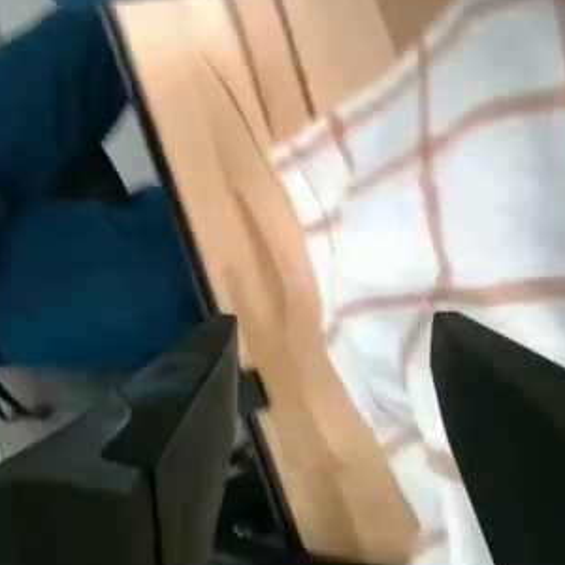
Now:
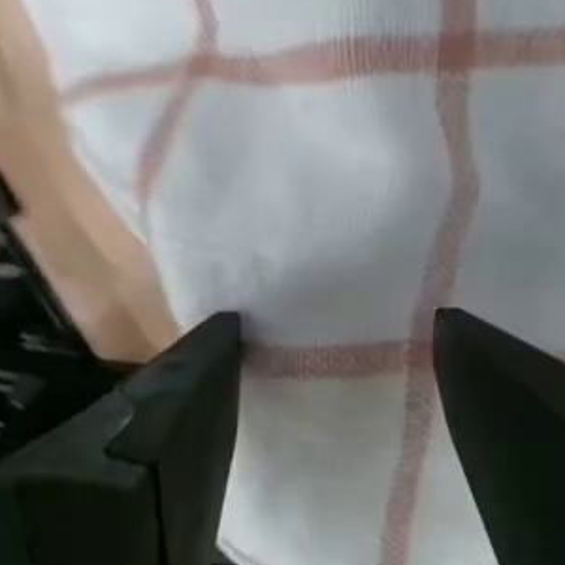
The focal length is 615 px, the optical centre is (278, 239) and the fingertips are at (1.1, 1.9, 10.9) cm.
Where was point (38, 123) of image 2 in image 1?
[298, 342]
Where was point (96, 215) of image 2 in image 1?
[334, 416]
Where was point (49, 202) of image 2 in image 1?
[295, 406]
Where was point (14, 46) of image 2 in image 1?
[295, 290]
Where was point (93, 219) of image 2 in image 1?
[329, 420]
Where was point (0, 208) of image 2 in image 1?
[254, 401]
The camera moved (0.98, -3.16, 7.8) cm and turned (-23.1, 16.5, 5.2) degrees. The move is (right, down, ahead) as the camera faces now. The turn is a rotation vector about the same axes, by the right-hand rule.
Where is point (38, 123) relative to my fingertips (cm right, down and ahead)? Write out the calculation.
Match in image 1: (298, 342)
Lens distortion: small
With the camera's turn undone = (298, 342) rotated by (23.1, -16.5, -5.2) degrees = (112, 94)
Disparity in x = 112 − 38 = 74 px
Pixels from centre = 112 − 278 = -166 px
Depth = (focal length × move right − pixels from centre × move ahead) ÷ disparity = (615 × 0.98 − (-166) × 7.8) ÷ 74 = (602.7 − (-1294.8)) ÷ 74 = 1897.5 ÷ 74 = 25.6 cm
Right of the camera = (x − centre x) × depth ÷ focal length = (38 − 278) × 25.6 ÷ 615 = -10.0 cm
Down from the camera = (y − centre y) × depth ÷ focal length = (123 − 239) × 25.6 ÷ 615 = -4.8 cm
Offset = (right, down, depth) − fingertips = (-10.0, -4.8, 25.6) − (1.1, 1.9, 10.9) = (-11.1, -6.7, 14.7) cm
Between the fingers? no
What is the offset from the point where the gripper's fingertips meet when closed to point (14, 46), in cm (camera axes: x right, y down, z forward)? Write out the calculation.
Match in image 1: (295, 290)
Lens distortion: small
With the camera's turn undone = (295, 290) rotated by (23.1, -16.5, -5.2) degrees = (101, 37)
Disparity in x = 101 − 14 = 87 px
Pixels from centre = 101 − 278 = -177 px
Depth = (focal length × move right − pixels from centre × move ahead) ÷ disparity = (615 × 0.98 − (-177) × 7.8) ÷ 87 = (602.7 − (-1380.6)) ÷ 87 = 1983.3 ÷ 87 = 22.8 cm
Right of the camera = (x − centre x) × depth ÷ focal length = (14 − 278) × 22.8 ÷ 615 = -9.8 cm
Down from the camera = (y − centre y) × depth ÷ focal length = (46 − 239) × 22.8 ÷ 615 = -7.2 cm
Offset = (right, down, depth) − fingertips = (-9.8, -7.2, 22.8) − (1.1, 1.9, 10.9) = (-10.9, -9.1, 11.9) cm
Between the fingers? no
